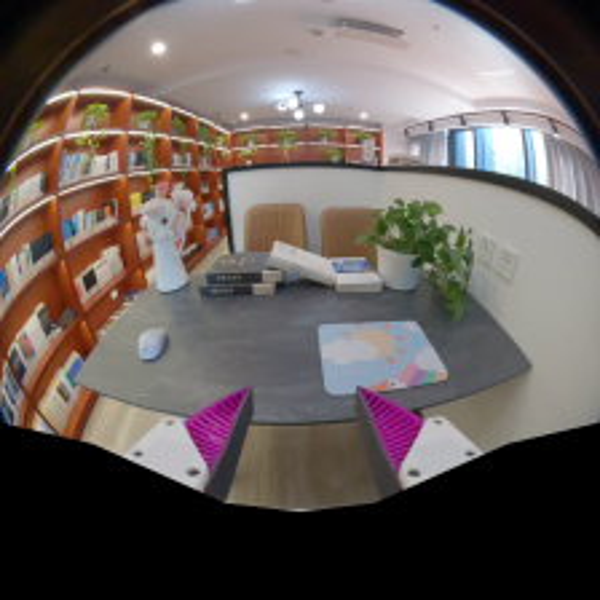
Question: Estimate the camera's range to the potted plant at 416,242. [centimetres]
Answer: about 56.9 cm

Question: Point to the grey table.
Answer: 255,354

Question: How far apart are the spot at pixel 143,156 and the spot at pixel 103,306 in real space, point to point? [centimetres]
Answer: about 151.0 cm

